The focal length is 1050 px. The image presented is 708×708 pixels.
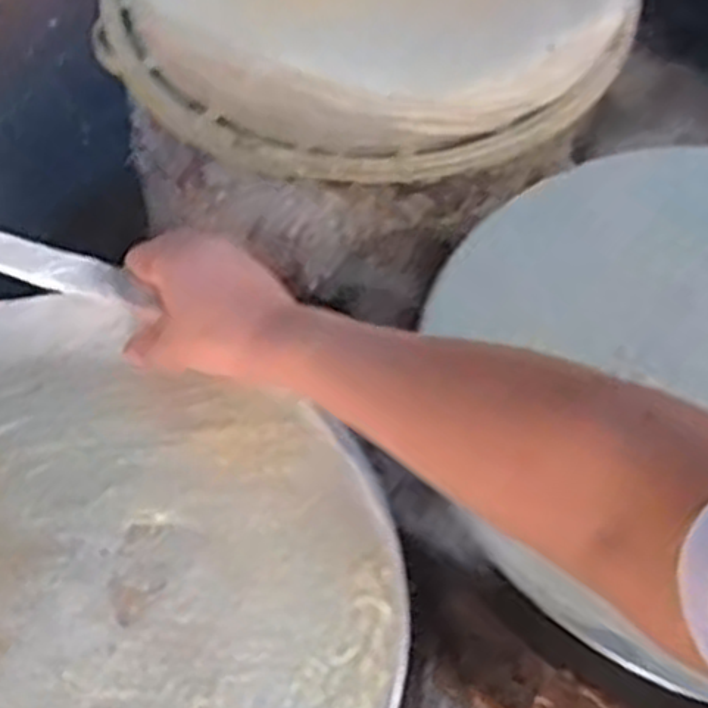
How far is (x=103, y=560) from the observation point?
550mm

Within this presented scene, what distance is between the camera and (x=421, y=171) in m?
0.76

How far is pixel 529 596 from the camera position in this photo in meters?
0.56

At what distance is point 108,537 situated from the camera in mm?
559

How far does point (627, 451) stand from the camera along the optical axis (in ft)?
1.31

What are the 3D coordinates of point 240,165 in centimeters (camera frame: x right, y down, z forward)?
(-8.3, -13.6, 75.3)

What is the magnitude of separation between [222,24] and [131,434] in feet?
1.08

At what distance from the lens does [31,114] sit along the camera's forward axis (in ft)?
3.45

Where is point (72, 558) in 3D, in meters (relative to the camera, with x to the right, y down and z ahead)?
(-0.151, 0.111, 0.549)

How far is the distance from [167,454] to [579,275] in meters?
0.27

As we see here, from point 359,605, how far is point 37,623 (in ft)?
0.55

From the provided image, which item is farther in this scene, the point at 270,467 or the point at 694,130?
the point at 694,130

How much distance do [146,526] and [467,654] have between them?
0.939ft

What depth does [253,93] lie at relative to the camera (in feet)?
2.44

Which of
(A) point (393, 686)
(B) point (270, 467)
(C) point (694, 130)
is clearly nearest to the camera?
(A) point (393, 686)

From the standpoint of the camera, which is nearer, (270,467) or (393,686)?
(393,686)

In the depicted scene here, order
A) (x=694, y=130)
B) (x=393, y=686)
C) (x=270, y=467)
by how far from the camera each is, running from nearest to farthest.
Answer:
(x=393, y=686) < (x=270, y=467) < (x=694, y=130)

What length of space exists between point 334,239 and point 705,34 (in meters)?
1.51

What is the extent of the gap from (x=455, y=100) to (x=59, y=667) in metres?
0.46

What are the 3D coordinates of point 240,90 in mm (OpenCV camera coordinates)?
(-82, -188, 744)

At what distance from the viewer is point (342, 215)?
0.76m

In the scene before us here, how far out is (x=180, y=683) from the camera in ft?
1.71
